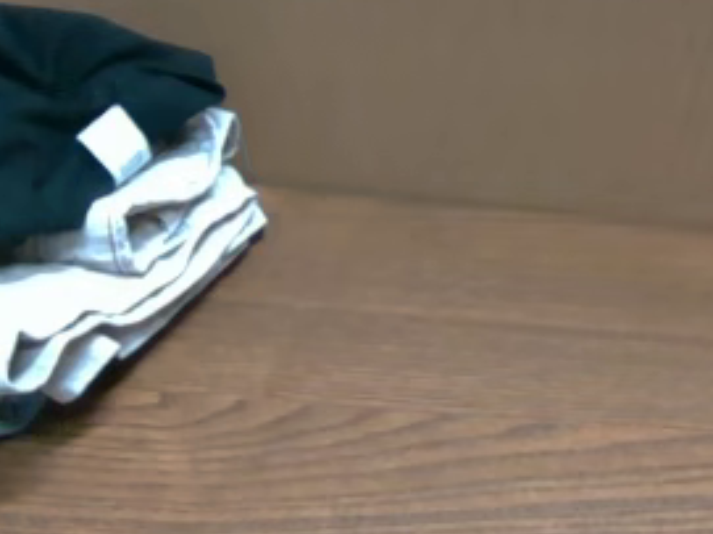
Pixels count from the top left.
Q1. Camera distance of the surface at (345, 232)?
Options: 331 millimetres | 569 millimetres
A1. 569 millimetres

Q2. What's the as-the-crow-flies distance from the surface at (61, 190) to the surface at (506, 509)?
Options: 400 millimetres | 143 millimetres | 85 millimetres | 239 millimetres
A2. 239 millimetres

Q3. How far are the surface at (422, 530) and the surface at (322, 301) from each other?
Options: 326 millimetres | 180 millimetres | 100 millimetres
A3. 180 millimetres

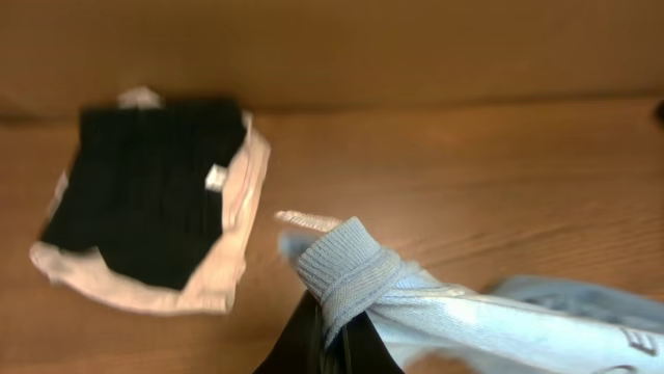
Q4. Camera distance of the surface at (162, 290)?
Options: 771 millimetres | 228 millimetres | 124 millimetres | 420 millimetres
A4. 420 millimetres

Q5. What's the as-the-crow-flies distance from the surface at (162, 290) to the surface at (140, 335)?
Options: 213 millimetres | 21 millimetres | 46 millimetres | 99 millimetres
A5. 99 millimetres

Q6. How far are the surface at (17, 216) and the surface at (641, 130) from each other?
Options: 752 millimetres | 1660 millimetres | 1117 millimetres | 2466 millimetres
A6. 1117 millimetres

